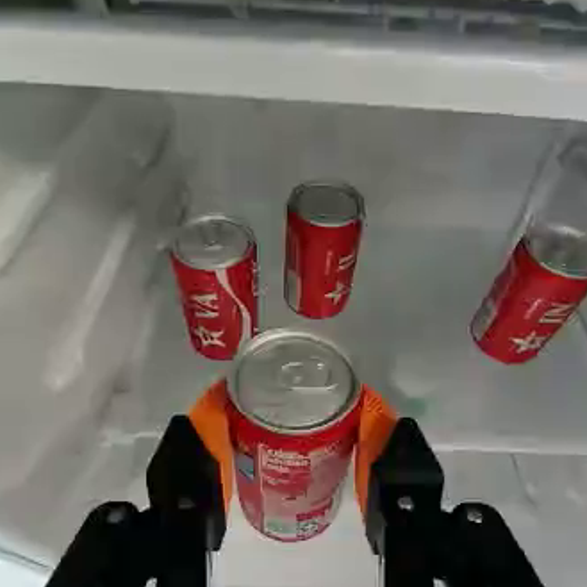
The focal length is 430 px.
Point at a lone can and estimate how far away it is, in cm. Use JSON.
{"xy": [532, 302], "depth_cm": 29.1}
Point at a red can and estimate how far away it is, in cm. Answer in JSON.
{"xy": [295, 464], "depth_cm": 16.5}
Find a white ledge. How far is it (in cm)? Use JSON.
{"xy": [336, 88], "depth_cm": 12.2}
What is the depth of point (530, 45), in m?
0.116
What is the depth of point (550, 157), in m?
0.408
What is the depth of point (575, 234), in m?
0.290
